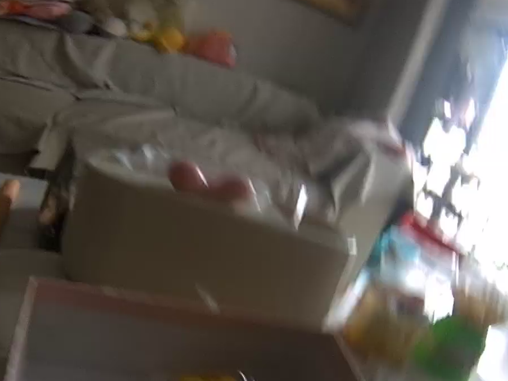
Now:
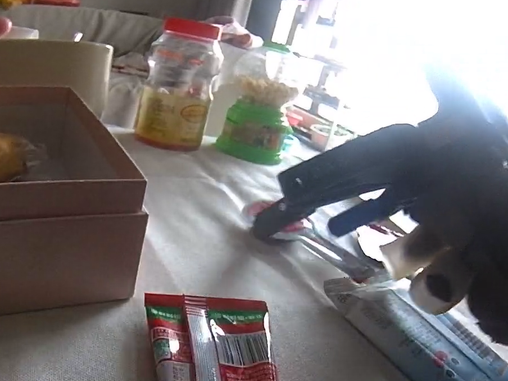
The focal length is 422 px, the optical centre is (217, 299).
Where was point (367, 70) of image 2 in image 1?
[497, 187]
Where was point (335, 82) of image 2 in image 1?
[461, 193]
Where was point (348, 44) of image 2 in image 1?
[483, 156]
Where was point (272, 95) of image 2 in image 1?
[484, 318]
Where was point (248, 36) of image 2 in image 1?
[403, 146]
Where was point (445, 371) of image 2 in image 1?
out of view
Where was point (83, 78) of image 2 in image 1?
[319, 280]
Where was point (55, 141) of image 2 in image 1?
out of view
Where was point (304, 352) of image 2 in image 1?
out of view
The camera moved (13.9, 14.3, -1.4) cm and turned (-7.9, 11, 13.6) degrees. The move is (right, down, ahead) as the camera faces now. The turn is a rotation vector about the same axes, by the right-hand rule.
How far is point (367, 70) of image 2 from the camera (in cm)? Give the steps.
Match in image 1: (497, 187)
Lens distortion: too large to triangulate
Estimated depth ~ 277.0 cm
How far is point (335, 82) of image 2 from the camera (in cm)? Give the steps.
Match in image 1: (461, 193)
Lens distortion: too large to triangulate
Estimated depth ~ 310.2 cm
